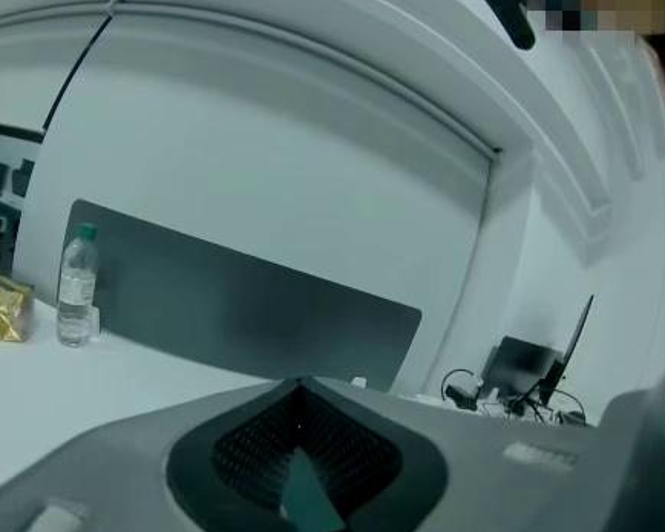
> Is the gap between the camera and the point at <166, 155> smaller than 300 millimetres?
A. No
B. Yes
A
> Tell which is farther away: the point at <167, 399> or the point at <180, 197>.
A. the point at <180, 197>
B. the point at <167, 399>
A
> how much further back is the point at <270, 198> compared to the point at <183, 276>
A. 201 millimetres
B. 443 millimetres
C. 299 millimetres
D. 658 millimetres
C
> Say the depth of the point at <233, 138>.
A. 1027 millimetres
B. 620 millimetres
B
